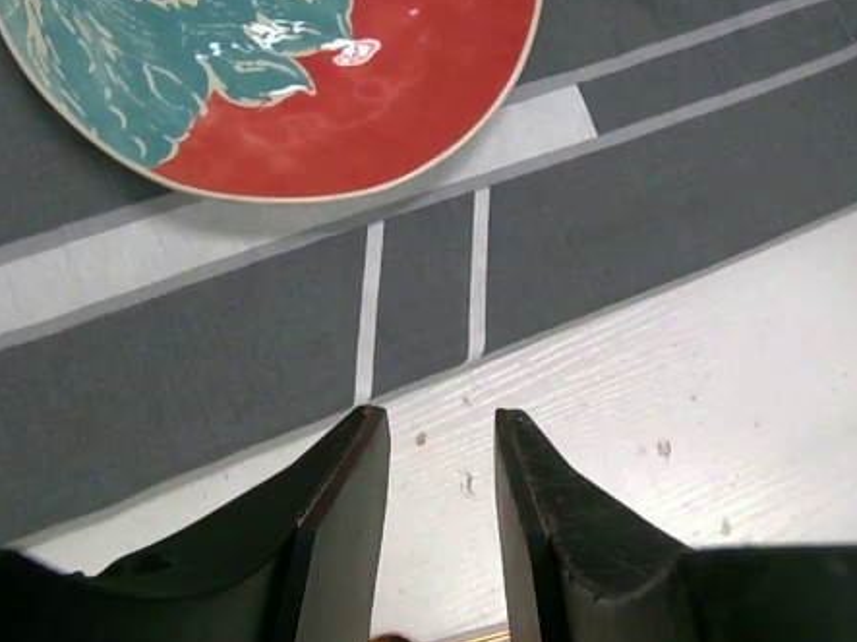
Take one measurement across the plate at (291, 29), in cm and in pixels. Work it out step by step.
Real size ≈ 19.8 cm
Opposite edges: (0, 32), (532, 32)
Size in pixels = 532 - 0 = 532 px
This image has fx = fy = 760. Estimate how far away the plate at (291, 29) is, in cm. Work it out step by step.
Depth = focal length * real size / size in pixels = 760 * 19.8 / 532 = 28.3 cm
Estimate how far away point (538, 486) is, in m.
0.099
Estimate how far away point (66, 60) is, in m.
0.277
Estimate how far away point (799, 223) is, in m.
0.348
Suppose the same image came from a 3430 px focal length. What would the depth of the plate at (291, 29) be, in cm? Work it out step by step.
Depth = focal length * real size / size in pixels = 3430 * 19.8 / 532 = 127.7 cm
